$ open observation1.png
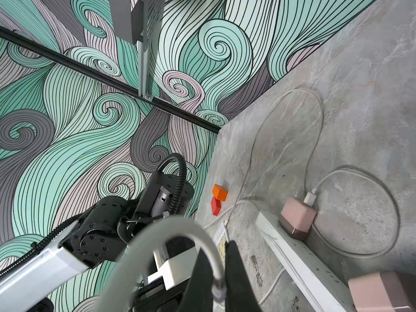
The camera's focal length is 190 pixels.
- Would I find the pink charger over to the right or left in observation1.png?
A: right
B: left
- A
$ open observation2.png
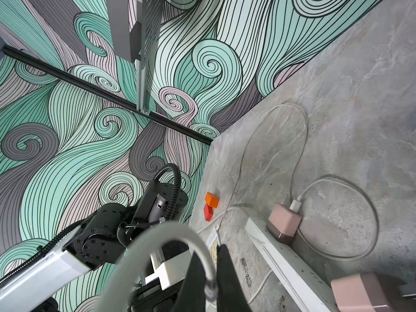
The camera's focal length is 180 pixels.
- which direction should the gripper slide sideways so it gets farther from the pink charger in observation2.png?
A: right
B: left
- B
